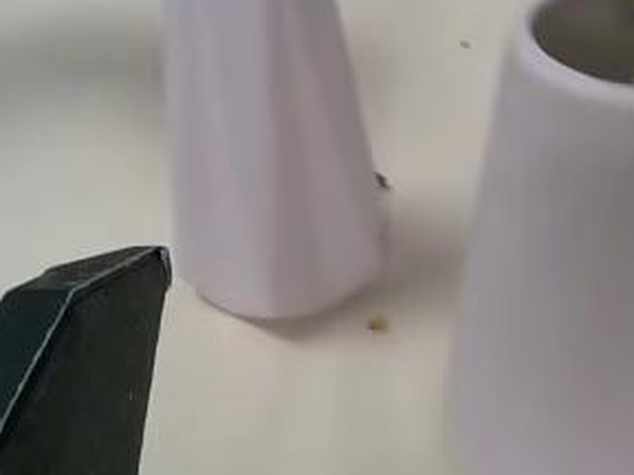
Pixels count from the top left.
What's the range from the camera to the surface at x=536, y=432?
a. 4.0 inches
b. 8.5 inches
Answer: b
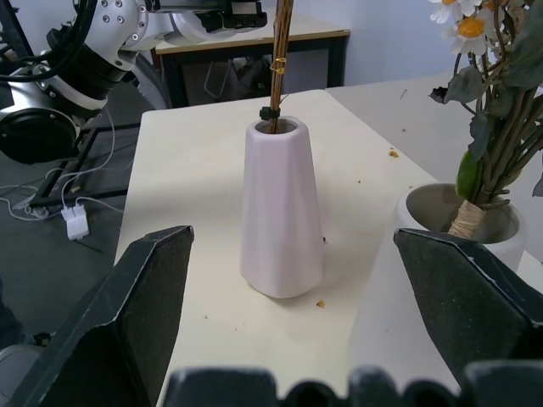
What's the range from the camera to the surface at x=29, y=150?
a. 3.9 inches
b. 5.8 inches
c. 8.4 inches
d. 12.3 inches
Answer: d
